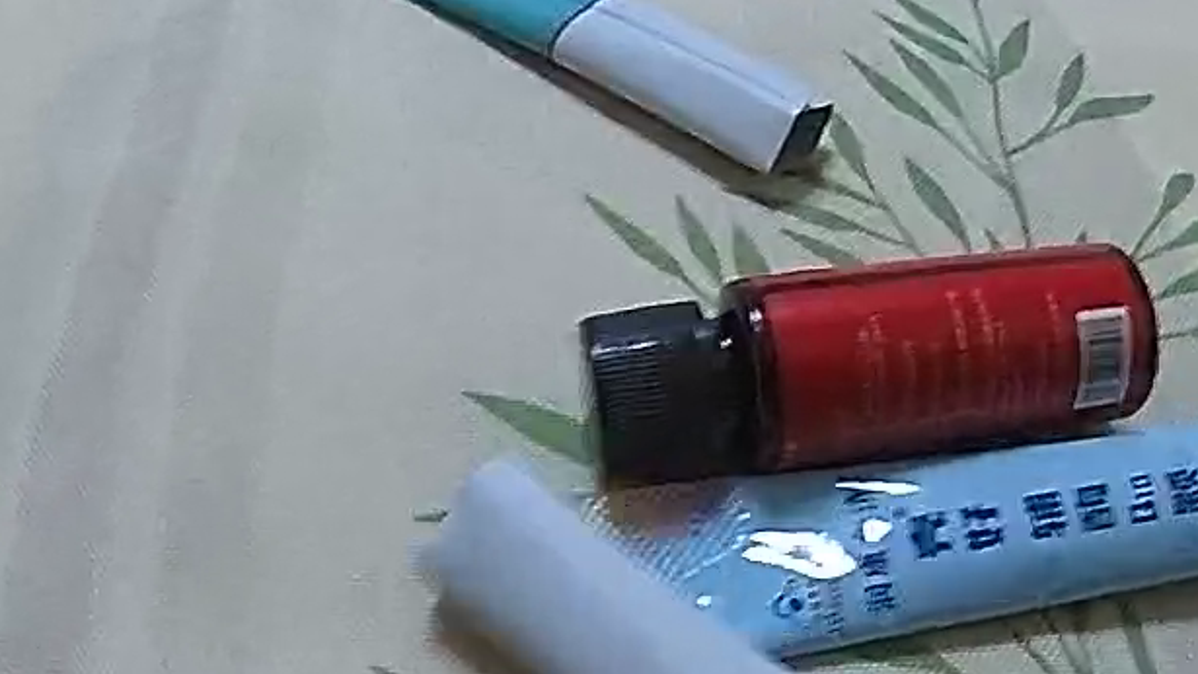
> Can you estimate how wide the red canister at pixel x=879, y=361 actually is in centimetres?
That'd be about 2.2 cm.
> Can you see whether the cream cloth at pixel x=67, y=283 or the blue-white tube at pixel x=803, y=563 is farther from the camera?
The farther one is the cream cloth.
